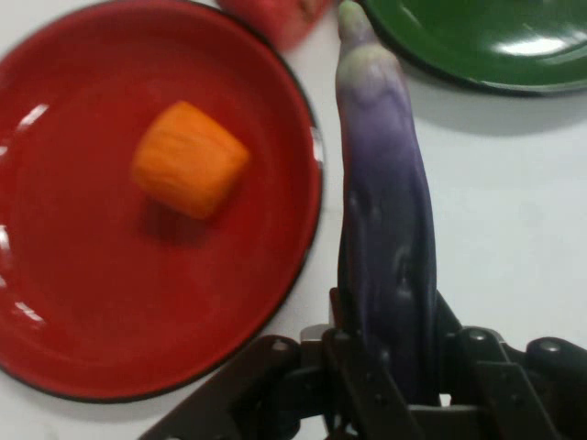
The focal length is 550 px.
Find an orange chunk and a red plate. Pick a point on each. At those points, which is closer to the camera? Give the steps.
Orange chunk: at (188, 159), depth ~ 28.8 cm
Red plate: at (83, 302), depth ~ 32.0 cm
Comparison: 28.8 < 32.0
Closer: orange chunk
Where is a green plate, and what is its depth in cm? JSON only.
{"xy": [477, 41], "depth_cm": 33.4}
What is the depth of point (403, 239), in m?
0.149
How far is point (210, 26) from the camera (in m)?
0.322
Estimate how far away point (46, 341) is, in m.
0.309
